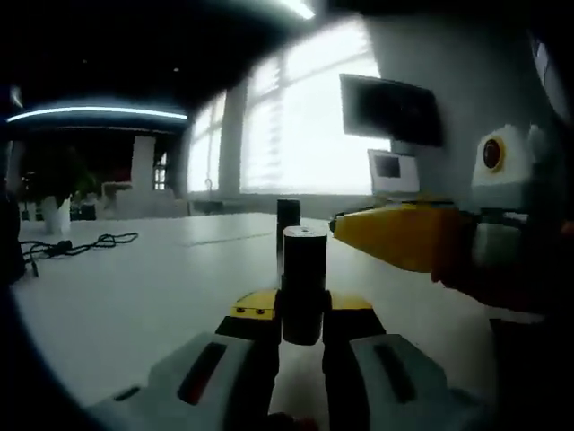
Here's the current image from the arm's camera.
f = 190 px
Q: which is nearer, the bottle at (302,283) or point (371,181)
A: The nearer one is the bottle at (302,283).
